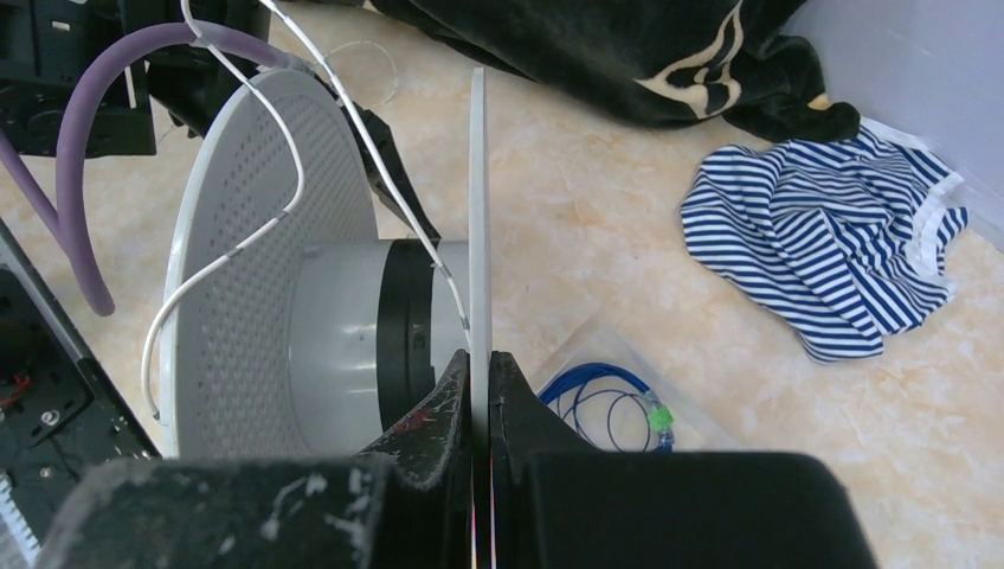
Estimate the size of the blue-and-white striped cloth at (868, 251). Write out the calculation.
True size ~ 21.3 cm
Edges: (746, 148), (936, 309)
Size in pixels = sqrt((936 - 746)**2 + (309 - 148)**2) = 249 px
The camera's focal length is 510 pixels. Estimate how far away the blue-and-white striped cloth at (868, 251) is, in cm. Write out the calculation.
Depth = focal length * true size / size in pixels = 510 * 21.3 / 249 = 43.6 cm
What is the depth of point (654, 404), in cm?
44.4
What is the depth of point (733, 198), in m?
0.486
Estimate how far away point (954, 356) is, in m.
0.453
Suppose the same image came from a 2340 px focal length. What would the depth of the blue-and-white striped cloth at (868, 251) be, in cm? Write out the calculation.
Depth = focal length * true size / size in pixels = 2340 * 21.3 / 249 = 200.2 cm
